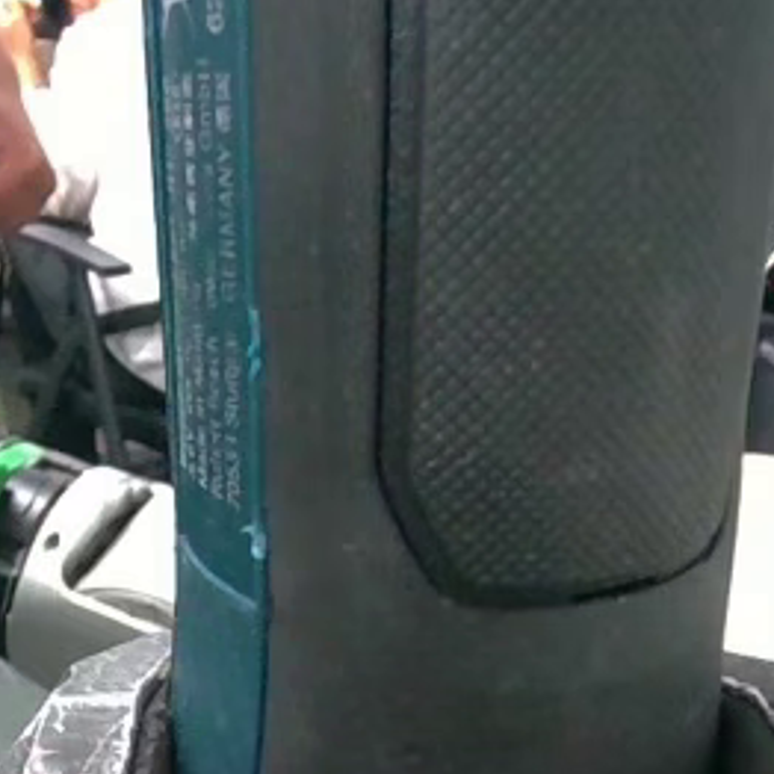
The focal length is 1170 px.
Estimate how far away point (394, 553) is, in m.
0.064
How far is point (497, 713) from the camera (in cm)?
6.7
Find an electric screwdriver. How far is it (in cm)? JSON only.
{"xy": [471, 81], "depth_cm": 5.7}
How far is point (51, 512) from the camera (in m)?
0.274
